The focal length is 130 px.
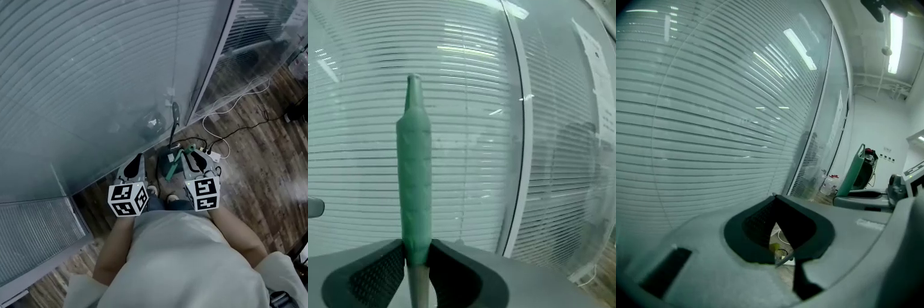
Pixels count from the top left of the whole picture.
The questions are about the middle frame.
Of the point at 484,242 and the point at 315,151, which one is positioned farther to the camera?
the point at 484,242

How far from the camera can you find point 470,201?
41.9 cm

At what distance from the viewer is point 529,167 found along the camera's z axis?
0.430m

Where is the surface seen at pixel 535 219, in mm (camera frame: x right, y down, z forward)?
(306, 240, 501)

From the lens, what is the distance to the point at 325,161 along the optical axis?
0.852ft

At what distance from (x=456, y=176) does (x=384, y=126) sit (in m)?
0.250

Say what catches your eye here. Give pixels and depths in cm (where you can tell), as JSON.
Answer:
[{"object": "broom", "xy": [414, 171], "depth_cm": 7.9}, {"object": "glass wall", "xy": [356, 85]}]

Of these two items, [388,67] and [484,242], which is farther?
[484,242]

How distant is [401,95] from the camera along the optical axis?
33.8cm

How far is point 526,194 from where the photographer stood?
1.417 ft

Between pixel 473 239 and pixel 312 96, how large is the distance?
0.715 meters

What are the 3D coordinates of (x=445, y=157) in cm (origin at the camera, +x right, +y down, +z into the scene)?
(-4.6, 1.1, 38.7)

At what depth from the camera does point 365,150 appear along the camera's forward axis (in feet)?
1.006

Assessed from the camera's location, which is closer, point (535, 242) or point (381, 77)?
point (381, 77)

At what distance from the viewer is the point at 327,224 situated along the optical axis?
254 mm

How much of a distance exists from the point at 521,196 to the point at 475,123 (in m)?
0.266

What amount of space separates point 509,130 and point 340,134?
1.666 feet

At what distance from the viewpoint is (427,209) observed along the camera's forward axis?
0.086 metres
